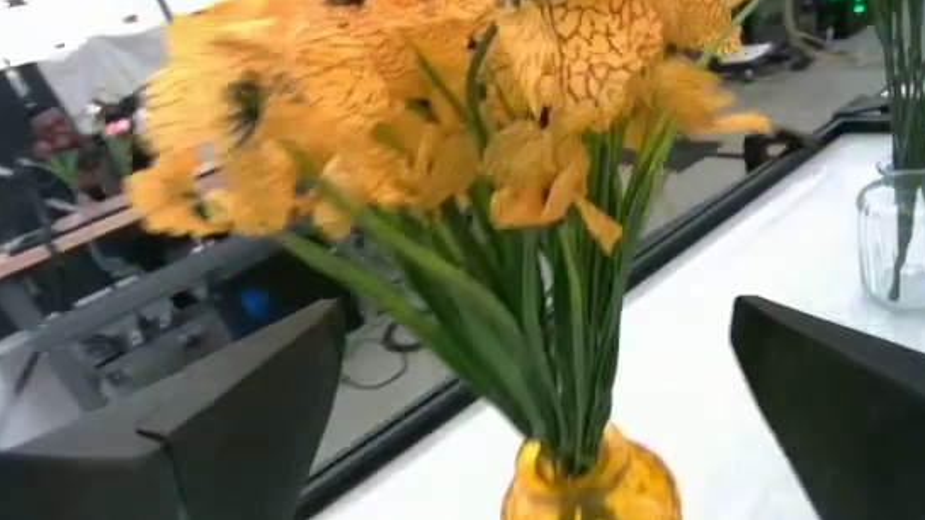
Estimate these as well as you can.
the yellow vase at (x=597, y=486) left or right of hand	Right
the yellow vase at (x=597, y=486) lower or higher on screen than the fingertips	Lower
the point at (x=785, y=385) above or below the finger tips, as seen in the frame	Below
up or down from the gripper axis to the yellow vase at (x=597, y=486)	Down
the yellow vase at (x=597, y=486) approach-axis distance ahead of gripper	71mm
